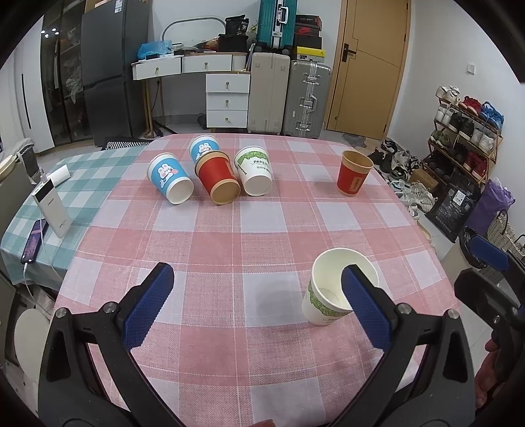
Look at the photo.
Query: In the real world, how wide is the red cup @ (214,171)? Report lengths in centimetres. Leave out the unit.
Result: 5.9
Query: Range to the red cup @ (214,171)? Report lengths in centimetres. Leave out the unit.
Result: 35.0
